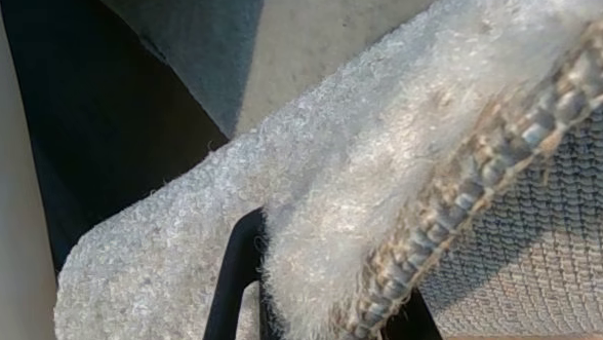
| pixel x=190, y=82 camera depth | 47 cm |
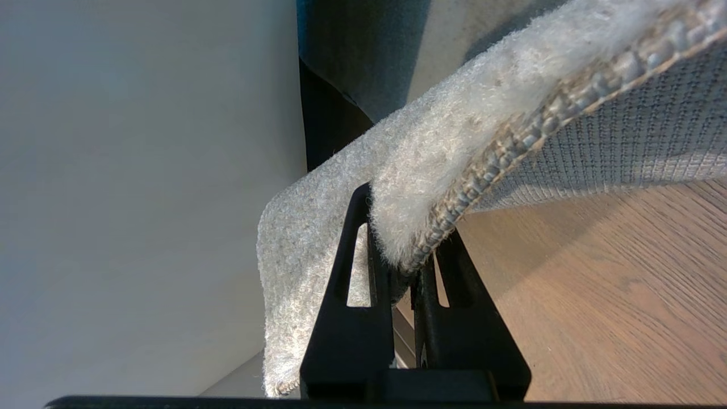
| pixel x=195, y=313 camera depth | 42 cm |
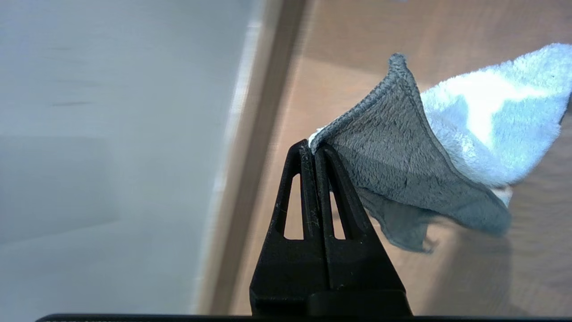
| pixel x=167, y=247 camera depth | 39 cm |
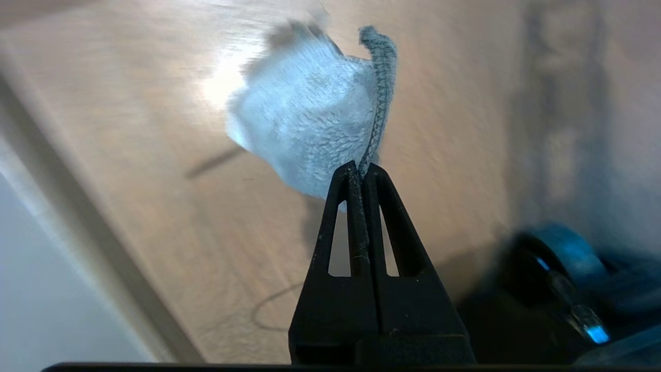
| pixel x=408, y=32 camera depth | 45 cm |
